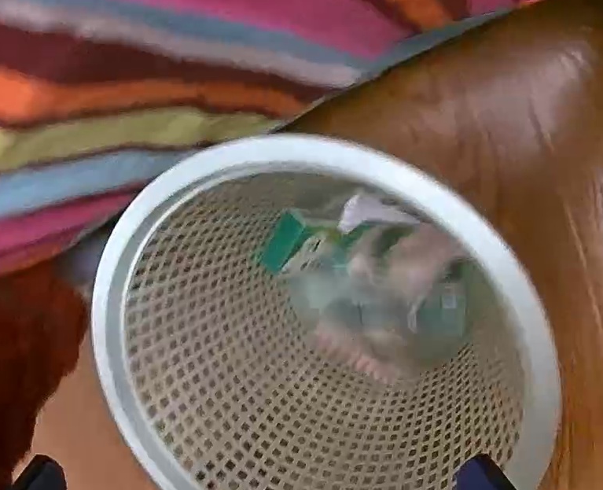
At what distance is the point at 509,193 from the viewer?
1.206 feet

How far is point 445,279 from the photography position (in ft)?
1.144

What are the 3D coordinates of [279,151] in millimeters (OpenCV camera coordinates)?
(-8, -37, 190)

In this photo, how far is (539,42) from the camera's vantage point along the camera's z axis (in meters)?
0.327

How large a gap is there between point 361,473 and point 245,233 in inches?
7.31

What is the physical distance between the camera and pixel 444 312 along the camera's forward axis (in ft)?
1.176

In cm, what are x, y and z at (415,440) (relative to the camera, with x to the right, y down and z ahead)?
(8.1, 13.2, 30.7)

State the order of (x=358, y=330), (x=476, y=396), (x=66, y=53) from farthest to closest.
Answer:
(x=358, y=330) → (x=476, y=396) → (x=66, y=53)

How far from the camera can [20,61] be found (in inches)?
4.21

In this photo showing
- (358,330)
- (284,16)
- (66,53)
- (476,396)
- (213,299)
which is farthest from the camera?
(358,330)

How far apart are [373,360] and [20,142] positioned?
0.323 metres

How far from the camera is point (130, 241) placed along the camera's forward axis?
23.3cm

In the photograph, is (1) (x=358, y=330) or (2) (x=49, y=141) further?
(1) (x=358, y=330)

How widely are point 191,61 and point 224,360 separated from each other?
249mm

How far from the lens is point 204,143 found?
0.261m

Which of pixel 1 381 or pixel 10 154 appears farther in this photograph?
pixel 1 381

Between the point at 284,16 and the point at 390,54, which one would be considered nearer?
the point at 284,16

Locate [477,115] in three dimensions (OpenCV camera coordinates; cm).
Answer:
(14.1, -10.8, 36.2)

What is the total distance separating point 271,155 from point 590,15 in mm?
310

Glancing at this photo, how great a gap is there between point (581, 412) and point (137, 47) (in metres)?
0.449

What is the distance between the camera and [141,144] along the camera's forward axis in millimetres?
217

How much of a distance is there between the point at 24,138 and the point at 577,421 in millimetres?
471

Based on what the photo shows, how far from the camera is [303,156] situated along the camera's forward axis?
7.37 inches
